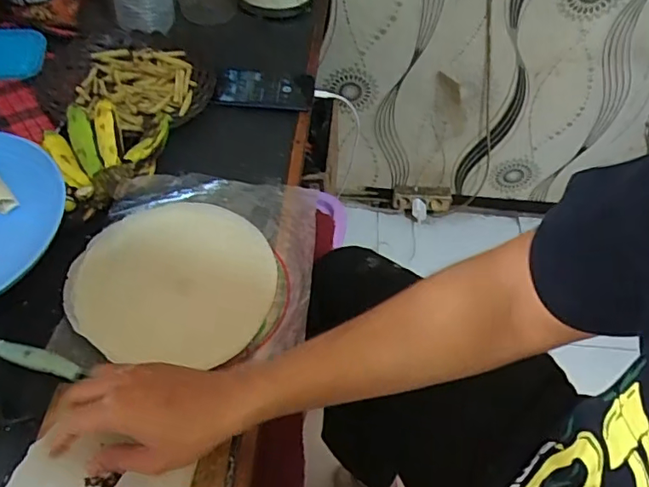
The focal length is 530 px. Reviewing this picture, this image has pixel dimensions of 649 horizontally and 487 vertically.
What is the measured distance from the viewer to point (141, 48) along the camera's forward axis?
780 mm

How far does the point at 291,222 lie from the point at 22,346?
30.2cm

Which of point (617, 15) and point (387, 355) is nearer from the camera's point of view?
point (387, 355)

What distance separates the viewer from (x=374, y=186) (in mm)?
1441

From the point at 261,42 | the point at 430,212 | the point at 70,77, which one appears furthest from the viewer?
the point at 430,212

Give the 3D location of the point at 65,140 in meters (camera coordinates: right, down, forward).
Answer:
(-0.300, -0.119, 0.612)

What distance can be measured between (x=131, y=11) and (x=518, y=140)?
914 mm

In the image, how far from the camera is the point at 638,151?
126.4 cm

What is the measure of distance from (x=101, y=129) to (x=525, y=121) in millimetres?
978

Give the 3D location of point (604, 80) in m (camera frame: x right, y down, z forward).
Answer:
(0.606, -0.354, 1.148)

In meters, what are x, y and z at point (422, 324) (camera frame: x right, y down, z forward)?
(0.073, 0.060, 0.394)

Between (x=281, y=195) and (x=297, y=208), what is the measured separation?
2.7 cm

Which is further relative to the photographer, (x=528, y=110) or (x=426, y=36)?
(x=528, y=110)

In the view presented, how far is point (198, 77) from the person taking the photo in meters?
0.770

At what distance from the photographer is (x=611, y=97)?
3.860 ft

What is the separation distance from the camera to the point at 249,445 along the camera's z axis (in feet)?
1.526

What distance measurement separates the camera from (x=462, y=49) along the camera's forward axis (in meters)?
1.125

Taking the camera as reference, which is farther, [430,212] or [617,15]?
[430,212]

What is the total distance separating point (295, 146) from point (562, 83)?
0.742 m

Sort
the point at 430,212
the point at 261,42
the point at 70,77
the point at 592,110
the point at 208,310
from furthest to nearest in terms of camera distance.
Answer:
1. the point at 430,212
2. the point at 592,110
3. the point at 261,42
4. the point at 70,77
5. the point at 208,310

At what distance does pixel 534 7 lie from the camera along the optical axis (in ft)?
3.407

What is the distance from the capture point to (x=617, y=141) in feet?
4.147

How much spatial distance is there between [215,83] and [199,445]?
1.769ft
